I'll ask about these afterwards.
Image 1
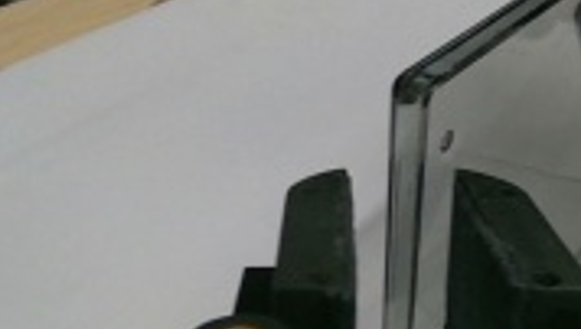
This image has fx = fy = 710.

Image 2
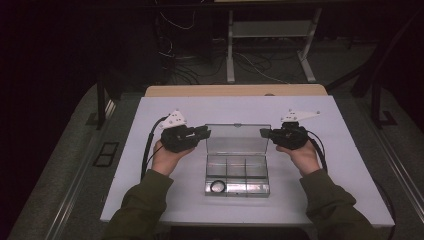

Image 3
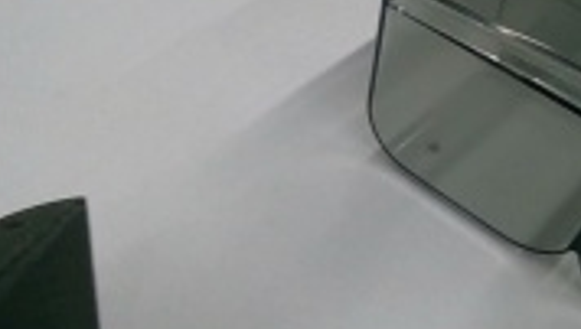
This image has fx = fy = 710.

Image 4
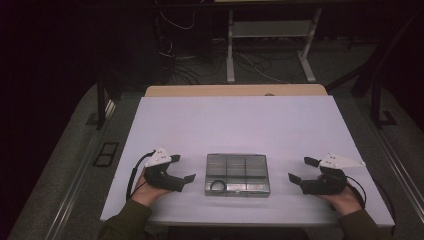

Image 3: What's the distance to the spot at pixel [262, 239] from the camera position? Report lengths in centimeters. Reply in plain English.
The camera is 16.6 cm from the spot at pixel [262, 239].
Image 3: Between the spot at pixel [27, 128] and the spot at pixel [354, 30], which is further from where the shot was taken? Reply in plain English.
The spot at pixel [354, 30], I'd say.
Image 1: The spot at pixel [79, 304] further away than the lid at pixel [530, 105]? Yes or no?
Yes.
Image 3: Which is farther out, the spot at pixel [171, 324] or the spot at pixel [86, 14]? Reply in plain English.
The spot at pixel [86, 14] is the farther one.
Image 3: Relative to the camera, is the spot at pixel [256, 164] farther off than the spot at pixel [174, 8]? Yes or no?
No.
